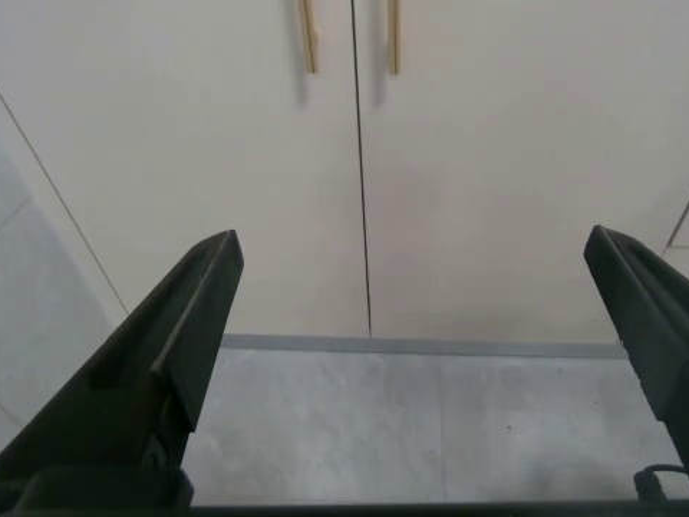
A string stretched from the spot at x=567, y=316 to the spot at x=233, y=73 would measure 0.574 m.
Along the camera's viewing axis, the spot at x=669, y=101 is 0.457 m out.
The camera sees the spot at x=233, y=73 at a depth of 0.489 m.
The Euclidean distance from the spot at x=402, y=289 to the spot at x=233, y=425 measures 0.371 m.
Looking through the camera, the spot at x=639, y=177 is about 0.520 m away.
